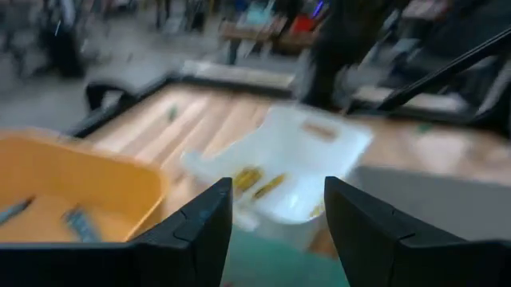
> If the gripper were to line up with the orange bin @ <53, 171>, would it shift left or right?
left
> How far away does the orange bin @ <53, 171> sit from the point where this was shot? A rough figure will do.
266 mm
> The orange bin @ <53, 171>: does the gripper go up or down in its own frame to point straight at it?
down
